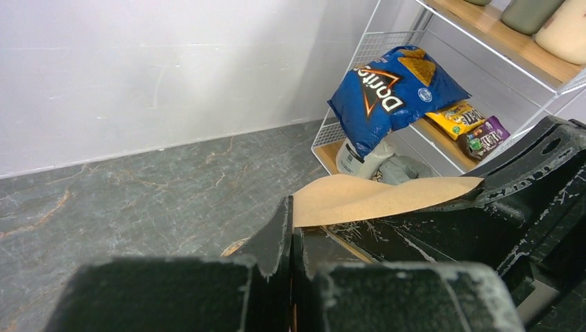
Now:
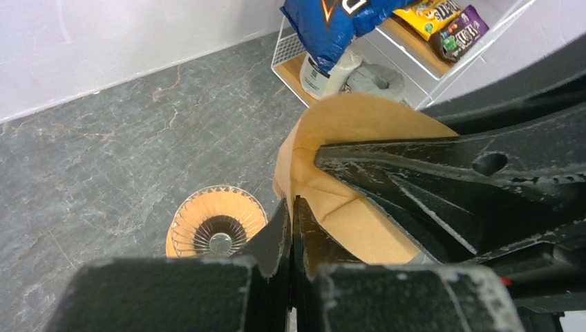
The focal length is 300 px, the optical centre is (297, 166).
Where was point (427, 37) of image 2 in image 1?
[455, 137]
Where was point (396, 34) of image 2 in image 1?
[427, 132]
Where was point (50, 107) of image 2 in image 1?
[122, 156]
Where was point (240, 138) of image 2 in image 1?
[275, 206]
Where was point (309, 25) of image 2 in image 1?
[352, 117]
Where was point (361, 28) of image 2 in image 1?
[397, 124]
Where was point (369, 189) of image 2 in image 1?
moved
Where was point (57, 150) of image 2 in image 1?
[118, 192]
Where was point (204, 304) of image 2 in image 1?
on the gripper
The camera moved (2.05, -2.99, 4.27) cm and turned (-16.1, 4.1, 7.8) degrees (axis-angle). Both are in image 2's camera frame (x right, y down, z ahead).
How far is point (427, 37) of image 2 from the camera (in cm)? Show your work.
In image 1: (455, 137)
Lens distortion: small
Corrected for the turn = (455, 137) rotated by (16.1, -4.1, -7.8) degrees = (428, 29)
Disparity in y = 29 - 37 = -8 px, too small to triangulate
Depth: about 42.4 cm
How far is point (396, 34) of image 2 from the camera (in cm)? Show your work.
In image 1: (427, 132)
Lens distortion: small
Corrected for the turn = (427, 132) rotated by (16.1, -4.1, -7.8) degrees = (400, 26)
Disparity in y = 26 - 34 = -8 px, too small to triangulate
Depth: about 43.8 cm
